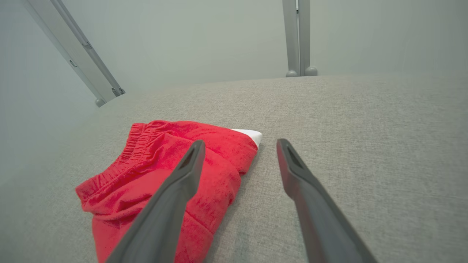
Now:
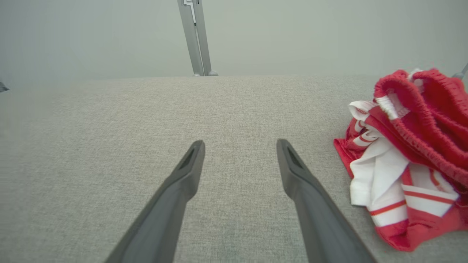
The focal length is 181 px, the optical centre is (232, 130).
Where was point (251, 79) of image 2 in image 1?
[408, 80]
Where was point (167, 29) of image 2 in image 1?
[265, 23]
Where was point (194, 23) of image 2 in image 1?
[297, 10]
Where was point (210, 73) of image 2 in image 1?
[306, 70]
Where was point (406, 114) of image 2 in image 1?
out of view
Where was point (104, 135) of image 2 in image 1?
hidden
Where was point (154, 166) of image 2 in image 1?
hidden
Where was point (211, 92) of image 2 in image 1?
[357, 100]
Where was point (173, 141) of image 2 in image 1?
[336, 180]
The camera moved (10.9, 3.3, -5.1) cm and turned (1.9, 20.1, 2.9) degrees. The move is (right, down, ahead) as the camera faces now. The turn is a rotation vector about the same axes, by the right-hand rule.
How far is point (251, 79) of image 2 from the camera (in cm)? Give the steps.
In image 1: (408, 80)
Lens distortion: too large to triangulate
Depth ~ 37.2 cm
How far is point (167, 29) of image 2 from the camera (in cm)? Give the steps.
In image 1: (265, 23)
Lens distortion: small
Corrected for the turn = (265, 23) rotated by (-1.9, -20.1, -2.9) degrees = (196, 31)
Disparity in x = 196 - 167 = 29 px
Pixels from centre = 196 - 232 = -36 px
Depth = (focal length * move right - pixels from centre * move ahead) / disparity = (181 * 10.9 - (-36) * (-5.1)) / 29 = (1972.9 - 183.6) / 29 = 1789.3 / 29 = 61.7 cm
